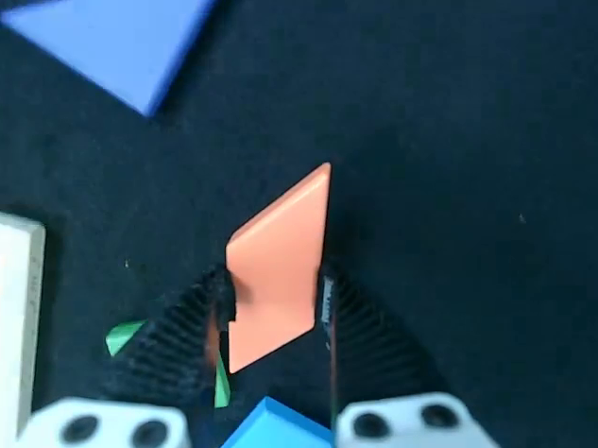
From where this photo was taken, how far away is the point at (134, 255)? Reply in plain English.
About 14.8 centimeters.
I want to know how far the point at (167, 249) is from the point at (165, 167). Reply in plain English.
Best guess: 2.9 centimeters.
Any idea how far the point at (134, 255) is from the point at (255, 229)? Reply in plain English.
Looks like 5.1 centimeters.
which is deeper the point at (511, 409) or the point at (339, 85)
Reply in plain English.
The point at (511, 409) is more distant.
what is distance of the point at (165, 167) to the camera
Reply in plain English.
It's about 14.0 centimeters away.
